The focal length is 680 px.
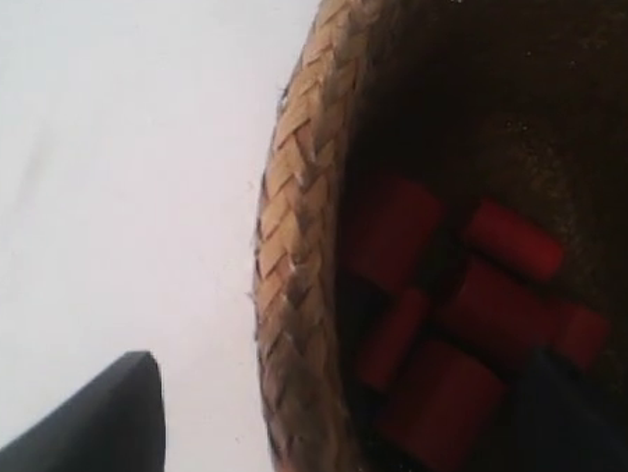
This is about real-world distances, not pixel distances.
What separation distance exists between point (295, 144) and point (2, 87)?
28.1 cm

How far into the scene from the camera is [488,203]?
36.8 centimetres

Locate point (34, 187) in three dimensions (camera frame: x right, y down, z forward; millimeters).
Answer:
(-142, -25, 354)

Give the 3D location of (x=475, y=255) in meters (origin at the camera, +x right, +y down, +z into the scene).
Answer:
(0.087, 0.010, 0.367)

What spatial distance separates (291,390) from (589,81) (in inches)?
10.40

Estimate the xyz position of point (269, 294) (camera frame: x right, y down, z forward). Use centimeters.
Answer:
(-0.8, 1.1, 12.9)

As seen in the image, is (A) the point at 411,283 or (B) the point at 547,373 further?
(A) the point at 411,283

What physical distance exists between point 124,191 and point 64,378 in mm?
97

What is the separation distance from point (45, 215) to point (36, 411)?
96 mm

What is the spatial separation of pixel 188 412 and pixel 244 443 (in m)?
0.03

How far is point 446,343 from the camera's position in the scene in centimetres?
35.3

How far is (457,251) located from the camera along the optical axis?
1.265 feet

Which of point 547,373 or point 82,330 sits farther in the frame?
point 82,330

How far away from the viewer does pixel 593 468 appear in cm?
9.0

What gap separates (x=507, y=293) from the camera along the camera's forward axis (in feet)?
1.16

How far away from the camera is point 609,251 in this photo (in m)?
0.38

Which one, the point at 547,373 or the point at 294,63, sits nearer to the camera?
the point at 547,373

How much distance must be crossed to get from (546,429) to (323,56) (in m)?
0.08

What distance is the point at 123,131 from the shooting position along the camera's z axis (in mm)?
367

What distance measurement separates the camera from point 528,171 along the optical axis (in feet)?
1.30

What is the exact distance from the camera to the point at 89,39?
37.1 centimetres
